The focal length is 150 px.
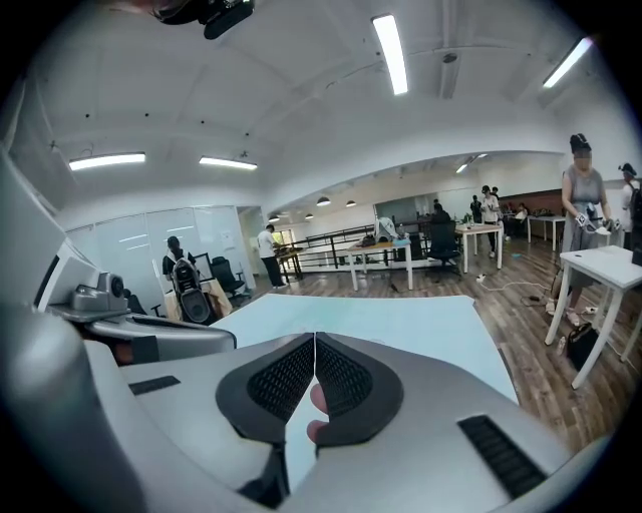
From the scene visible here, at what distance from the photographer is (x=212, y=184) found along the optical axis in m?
2.807

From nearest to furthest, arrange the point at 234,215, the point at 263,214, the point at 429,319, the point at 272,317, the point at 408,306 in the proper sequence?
the point at 429,319
the point at 408,306
the point at 272,317
the point at 234,215
the point at 263,214

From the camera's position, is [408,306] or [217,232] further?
[217,232]

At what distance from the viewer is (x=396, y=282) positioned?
7.437 ft

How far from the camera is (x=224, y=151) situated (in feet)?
8.292

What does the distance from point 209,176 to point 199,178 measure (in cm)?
24.2

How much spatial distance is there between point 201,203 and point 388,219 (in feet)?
11.840

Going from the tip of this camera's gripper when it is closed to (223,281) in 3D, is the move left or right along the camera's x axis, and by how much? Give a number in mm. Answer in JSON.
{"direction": "left", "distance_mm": 1940}

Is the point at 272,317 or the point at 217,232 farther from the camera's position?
the point at 217,232

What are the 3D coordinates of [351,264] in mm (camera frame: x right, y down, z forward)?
(488, 108, 2306)

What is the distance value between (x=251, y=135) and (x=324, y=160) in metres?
1.618

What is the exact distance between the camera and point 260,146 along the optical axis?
2.830m

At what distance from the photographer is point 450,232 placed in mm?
1999

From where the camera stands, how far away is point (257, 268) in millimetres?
4379

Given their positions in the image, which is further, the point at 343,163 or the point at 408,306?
the point at 343,163

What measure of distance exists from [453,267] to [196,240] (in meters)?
4.821

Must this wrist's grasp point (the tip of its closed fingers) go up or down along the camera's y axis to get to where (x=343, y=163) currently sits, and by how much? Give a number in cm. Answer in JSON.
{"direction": "up", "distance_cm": 194.7}

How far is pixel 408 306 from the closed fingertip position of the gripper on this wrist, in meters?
0.583

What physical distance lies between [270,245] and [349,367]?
331.5 cm

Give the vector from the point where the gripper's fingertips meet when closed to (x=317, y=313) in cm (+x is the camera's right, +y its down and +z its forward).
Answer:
(-0.4, 20.2, 55.8)

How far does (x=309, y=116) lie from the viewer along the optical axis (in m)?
2.356

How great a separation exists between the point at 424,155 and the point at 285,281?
3.957m

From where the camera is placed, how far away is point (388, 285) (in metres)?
2.228

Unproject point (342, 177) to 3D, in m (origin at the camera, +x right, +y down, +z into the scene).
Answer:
(0.462, -1.618, 2.871)

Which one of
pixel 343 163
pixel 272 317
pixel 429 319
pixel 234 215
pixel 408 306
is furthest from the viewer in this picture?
pixel 234 215

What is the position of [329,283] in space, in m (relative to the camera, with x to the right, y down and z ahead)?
(0.190, 0.516, 2.964)

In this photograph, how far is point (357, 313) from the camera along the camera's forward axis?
59.6 cm
